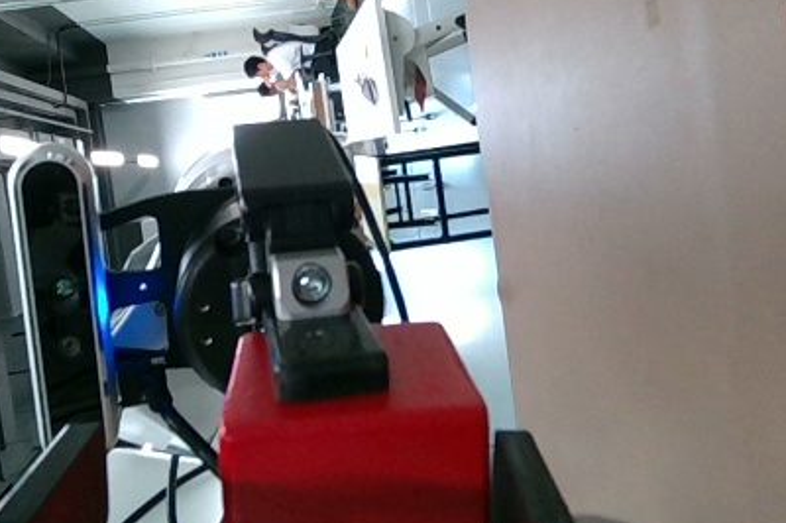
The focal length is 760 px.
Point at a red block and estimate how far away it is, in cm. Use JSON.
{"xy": [356, 498], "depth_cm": 14.6}
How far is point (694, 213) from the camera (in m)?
0.719
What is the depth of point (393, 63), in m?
2.660
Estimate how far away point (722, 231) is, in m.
0.678
